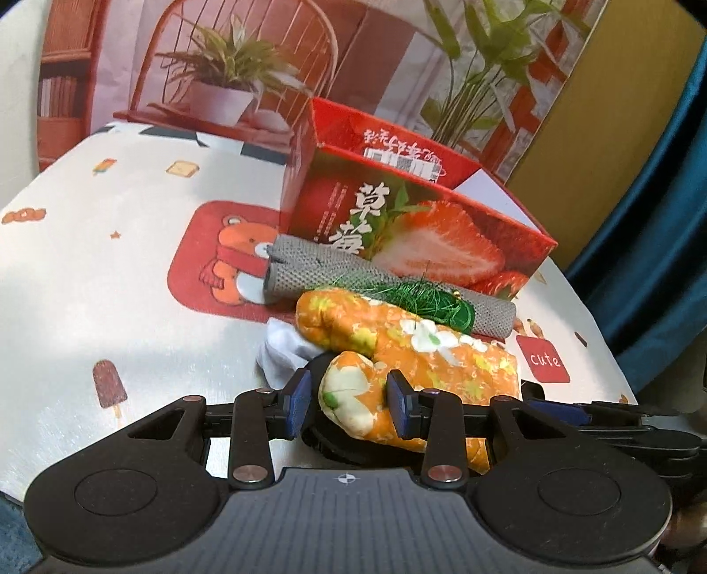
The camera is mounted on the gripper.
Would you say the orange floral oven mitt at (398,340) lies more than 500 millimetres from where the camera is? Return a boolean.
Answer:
False
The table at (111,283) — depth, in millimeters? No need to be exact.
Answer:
The camera is 228 millimetres from the table at (111,283).
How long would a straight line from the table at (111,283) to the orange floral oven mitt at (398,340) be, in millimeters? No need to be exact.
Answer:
Estimated: 236 millimetres.
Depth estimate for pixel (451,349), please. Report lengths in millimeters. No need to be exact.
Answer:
The depth is 194 millimetres.
